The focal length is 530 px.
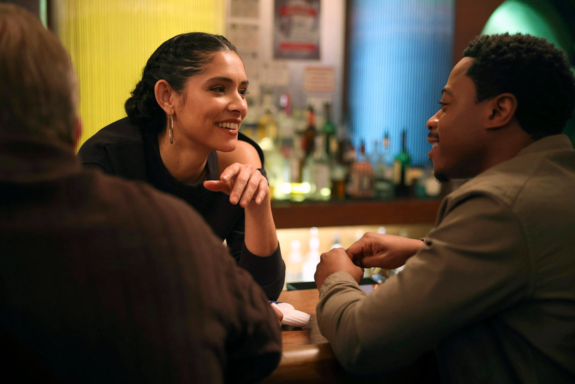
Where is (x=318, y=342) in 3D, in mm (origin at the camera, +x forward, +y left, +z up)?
(1032, -60, -290)

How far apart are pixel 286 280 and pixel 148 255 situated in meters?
1.50

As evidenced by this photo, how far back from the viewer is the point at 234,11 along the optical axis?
258 cm

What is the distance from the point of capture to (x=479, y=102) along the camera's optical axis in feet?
3.19

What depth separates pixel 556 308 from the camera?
0.82m

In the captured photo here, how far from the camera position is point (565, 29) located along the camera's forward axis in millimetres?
2791

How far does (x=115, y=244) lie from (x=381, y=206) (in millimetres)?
2202

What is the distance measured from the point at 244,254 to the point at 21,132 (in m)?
0.87

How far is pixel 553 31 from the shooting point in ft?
9.14

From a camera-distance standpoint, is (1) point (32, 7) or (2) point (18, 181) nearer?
(2) point (18, 181)

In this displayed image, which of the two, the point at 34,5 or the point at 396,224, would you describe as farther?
the point at 396,224

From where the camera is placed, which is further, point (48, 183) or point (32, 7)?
point (32, 7)

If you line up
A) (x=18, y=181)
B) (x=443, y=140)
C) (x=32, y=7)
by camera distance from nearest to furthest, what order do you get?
(x=18, y=181) < (x=443, y=140) < (x=32, y=7)

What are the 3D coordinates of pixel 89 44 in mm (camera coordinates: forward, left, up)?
(2355, 872, 651)

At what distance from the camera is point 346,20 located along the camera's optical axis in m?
2.89

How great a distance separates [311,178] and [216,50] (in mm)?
1194

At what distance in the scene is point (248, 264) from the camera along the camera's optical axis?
1.37 m

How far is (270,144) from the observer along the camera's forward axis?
2.65 m

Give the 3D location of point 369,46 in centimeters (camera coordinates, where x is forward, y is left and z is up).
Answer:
(293, -45, 79)

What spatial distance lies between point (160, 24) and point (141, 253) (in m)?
2.06

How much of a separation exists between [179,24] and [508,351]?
2.08 meters

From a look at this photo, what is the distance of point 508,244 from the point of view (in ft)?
2.61

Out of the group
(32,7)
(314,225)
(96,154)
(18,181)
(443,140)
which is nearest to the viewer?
(18,181)
